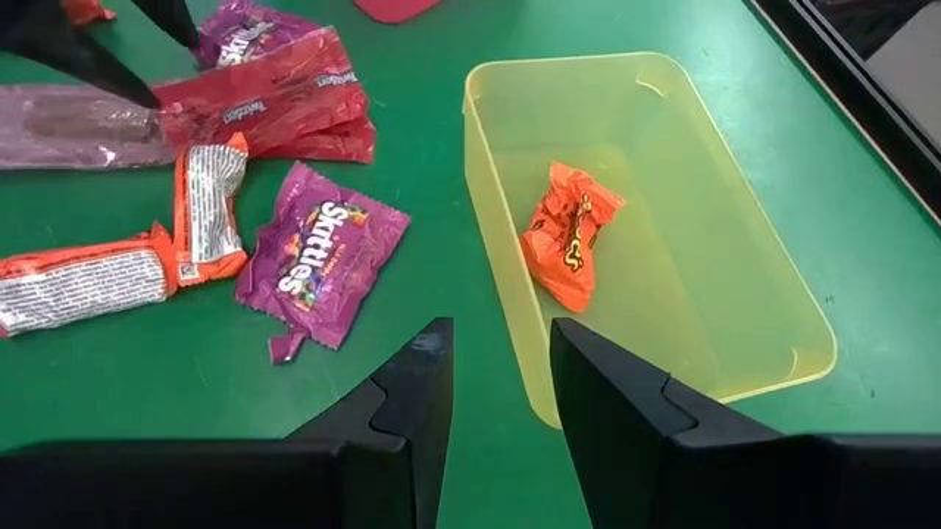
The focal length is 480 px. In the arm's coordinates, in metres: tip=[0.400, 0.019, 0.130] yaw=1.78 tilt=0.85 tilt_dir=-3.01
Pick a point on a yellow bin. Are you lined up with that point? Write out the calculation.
Yellow bin: at (646, 221)
Going straight down, the gripper lands at: (466, 432)
Error right in the image ~ 0.109 m
Error up in the image ~ 0.125 m
Image right, in the arm's axes = (cos(yaw), sin(yaw)) = (cos(1.78), sin(1.78)) = (-0.208, 0.978)
Image up, in the arm's axes = (-sin(yaw), cos(yaw)) = (-0.978, -0.208)
Move = error right * image right + error up * image up = 0.109 * (-0.208, 0.978) + 0.125 * (-0.978, -0.208) = (-0.145, 0.081) m
Goal = tip + move = (0.400, 0.019) + (-0.145, 0.081) = (0.255, 0.100) m
Length of the move = sqrt((-0.145)**2 + 0.081**2) = 0.166 m
Lined up (within 0.02 m)? 0.166 >= 0.02, so no
